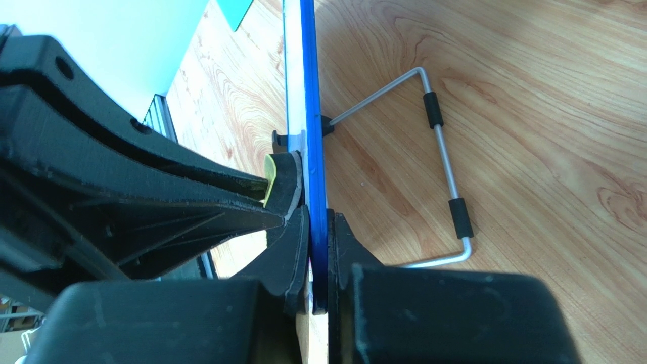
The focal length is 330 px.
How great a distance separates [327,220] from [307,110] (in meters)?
0.04

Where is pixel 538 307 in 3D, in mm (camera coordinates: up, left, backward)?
(-12, -22, -32)

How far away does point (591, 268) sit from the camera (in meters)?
0.17

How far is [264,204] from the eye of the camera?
16.5 cm

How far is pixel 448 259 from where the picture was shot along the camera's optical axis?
0.730 feet

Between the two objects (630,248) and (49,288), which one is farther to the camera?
(630,248)

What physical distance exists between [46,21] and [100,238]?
67.5 cm

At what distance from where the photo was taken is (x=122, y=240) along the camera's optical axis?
0.460 ft

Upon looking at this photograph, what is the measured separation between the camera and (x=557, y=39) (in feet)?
0.65

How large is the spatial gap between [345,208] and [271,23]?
0.30 m

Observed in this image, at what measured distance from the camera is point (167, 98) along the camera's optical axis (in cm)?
72.1

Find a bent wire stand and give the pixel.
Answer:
[460,217]

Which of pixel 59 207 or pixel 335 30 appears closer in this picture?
pixel 59 207

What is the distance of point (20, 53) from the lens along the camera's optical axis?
9.9 centimetres

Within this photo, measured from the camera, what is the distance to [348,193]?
298 millimetres

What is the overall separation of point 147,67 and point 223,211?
69.2cm

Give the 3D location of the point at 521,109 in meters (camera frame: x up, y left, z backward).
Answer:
(0.045, -0.128, -0.205)

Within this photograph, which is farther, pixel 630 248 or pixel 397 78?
pixel 397 78
